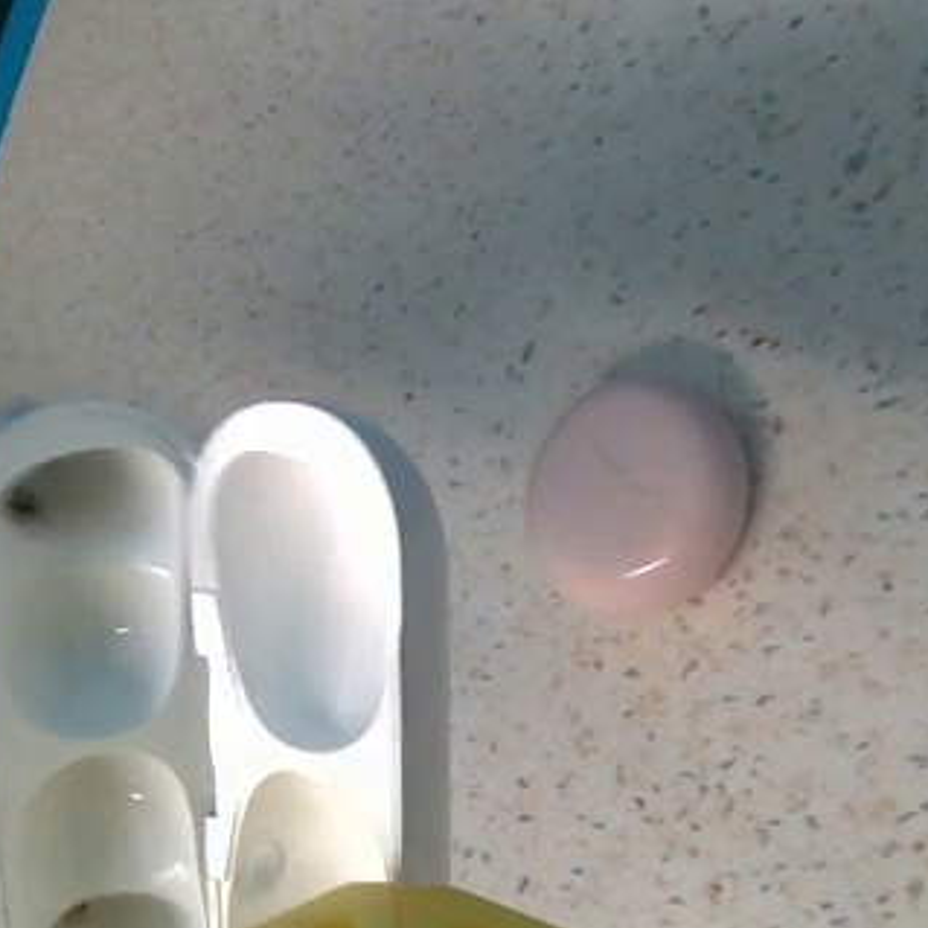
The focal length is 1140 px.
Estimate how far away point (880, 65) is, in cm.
22.5
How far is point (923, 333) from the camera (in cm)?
20.9
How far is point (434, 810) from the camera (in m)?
0.100
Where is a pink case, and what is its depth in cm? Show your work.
Position in the image: (638, 496)
Edge pixels: (640, 379), (640, 615)
Size in pixels = 615 - 379 = 236 px
Real size: about 4.8 cm
Depth = focal length * real size / size in pixels = 1140 * 4.8 / 236 = 23.2 cm
